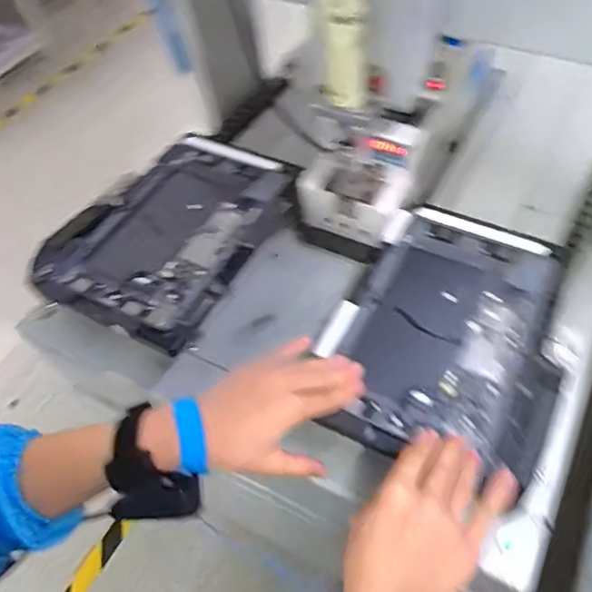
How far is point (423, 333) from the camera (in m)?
0.521
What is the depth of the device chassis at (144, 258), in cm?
62.6
